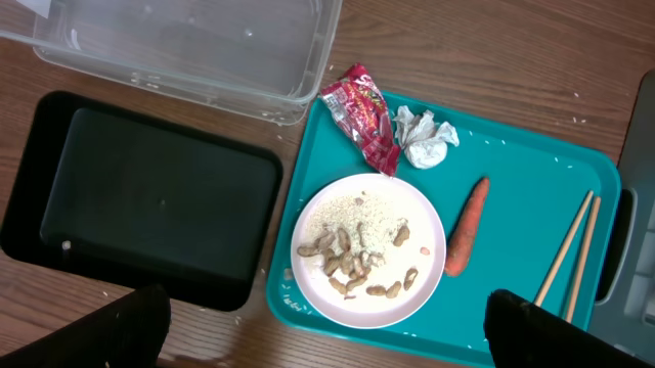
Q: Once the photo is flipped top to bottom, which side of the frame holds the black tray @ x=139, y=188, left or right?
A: Left.
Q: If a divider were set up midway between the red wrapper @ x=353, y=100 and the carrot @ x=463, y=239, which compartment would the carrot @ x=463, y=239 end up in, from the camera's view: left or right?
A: Right.
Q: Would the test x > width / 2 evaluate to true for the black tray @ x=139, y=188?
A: No.
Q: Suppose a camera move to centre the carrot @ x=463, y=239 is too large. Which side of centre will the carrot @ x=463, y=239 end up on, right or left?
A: Left.
